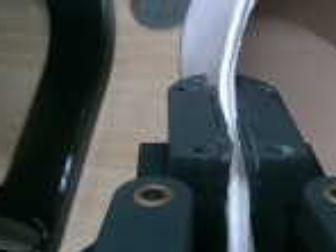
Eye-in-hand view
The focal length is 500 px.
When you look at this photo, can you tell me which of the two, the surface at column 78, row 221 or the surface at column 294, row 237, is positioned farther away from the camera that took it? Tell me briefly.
The surface at column 78, row 221.
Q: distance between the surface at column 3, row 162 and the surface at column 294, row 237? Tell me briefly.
The distance is about 24.6 centimetres.
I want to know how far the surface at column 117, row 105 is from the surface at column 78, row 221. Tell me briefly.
roughly 6.8 centimetres
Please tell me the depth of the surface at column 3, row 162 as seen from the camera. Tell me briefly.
That's 29.6 centimetres.
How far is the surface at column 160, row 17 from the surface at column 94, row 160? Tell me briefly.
I get 9.8 centimetres.
